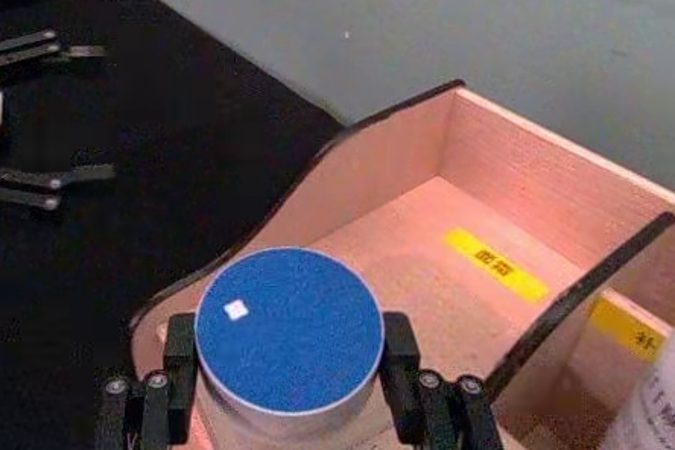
Depth to the jar at (286, 330), please.
About 14.6 centimetres from the camera.
Width of the jar at (286, 330) please.
Maybe 4.5 centimetres.
